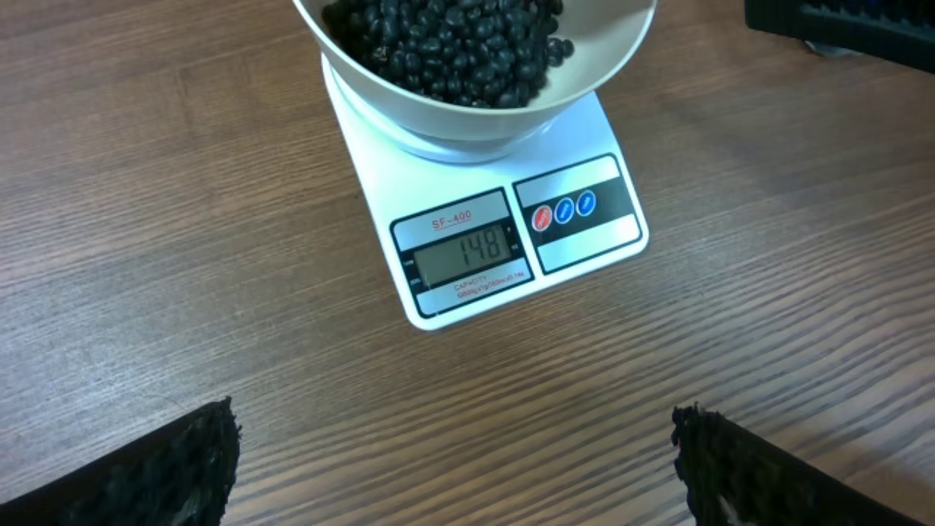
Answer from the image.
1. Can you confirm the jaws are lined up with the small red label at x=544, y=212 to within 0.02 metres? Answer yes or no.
no
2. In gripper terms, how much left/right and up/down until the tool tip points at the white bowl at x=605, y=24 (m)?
0.071 to the right and 0.076 up
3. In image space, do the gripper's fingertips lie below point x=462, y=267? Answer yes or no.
yes
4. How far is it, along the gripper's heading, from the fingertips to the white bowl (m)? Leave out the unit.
0.202
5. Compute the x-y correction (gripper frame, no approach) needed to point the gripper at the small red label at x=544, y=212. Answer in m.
0.043 to the right and 0.021 down
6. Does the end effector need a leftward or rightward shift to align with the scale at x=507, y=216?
right
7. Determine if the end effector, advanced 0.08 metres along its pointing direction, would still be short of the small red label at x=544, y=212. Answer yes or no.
yes
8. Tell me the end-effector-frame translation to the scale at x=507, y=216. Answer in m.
0.022 to the right, 0.021 down and 0.181 forward
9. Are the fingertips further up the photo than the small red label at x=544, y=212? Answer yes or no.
no
